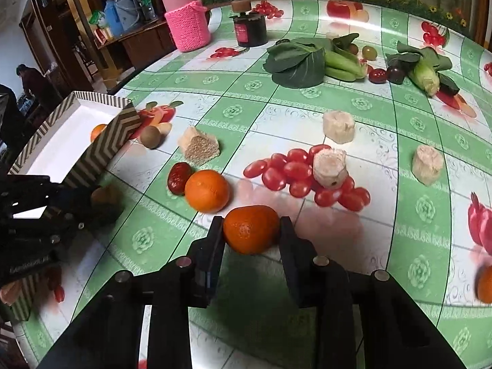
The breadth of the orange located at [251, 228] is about 1.2in.
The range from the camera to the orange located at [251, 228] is 4.1in.
